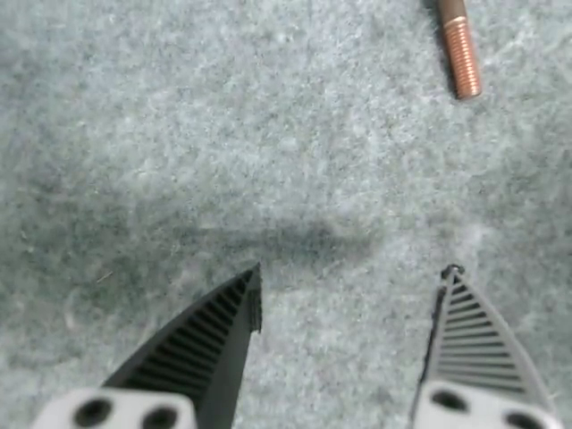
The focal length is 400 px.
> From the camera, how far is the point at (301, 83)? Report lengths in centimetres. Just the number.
16
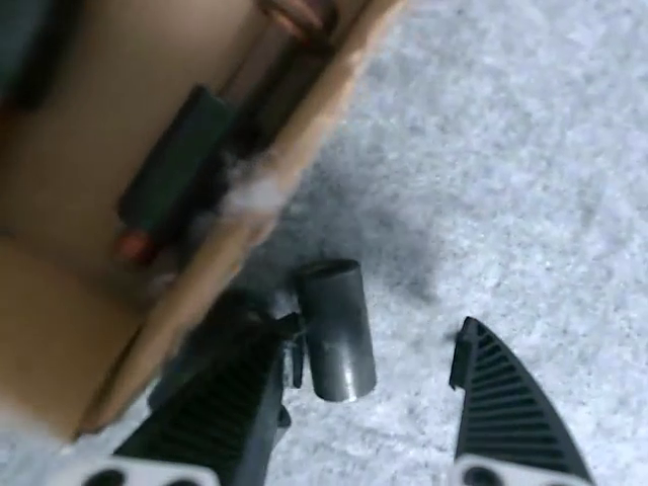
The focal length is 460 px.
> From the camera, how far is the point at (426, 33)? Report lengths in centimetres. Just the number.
12
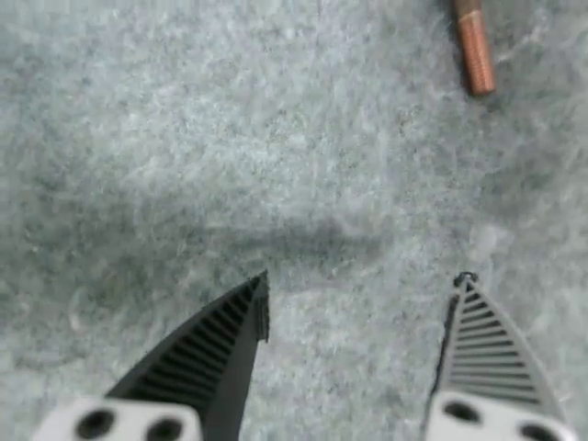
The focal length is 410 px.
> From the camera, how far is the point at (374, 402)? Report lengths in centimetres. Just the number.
15
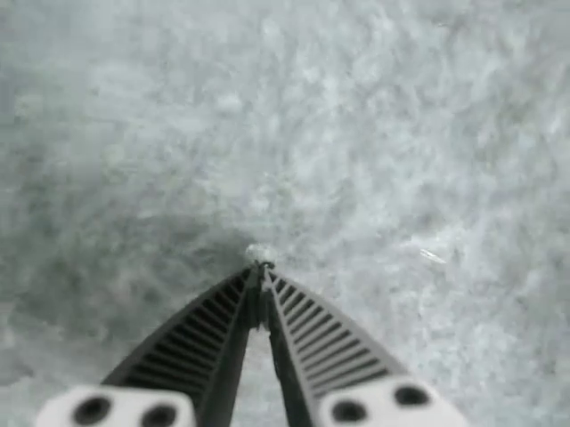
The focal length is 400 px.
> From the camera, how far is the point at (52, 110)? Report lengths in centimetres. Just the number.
13
